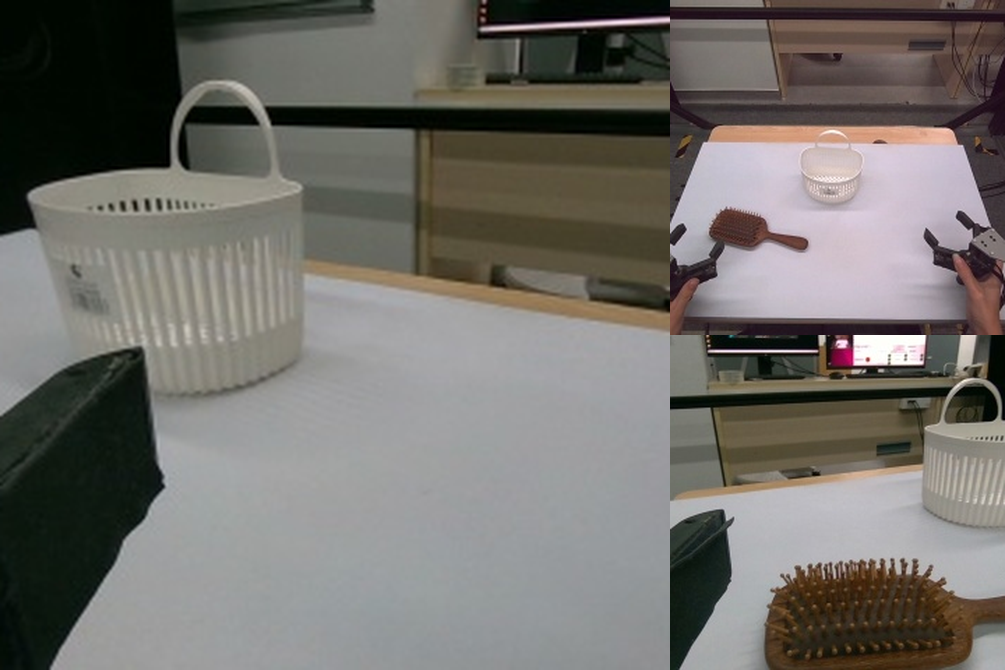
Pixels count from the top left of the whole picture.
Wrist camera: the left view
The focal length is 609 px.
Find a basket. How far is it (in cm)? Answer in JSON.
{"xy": [177, 285], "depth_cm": 30.0}
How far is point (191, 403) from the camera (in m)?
0.323
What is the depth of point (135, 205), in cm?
41.7
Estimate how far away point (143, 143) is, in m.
1.483
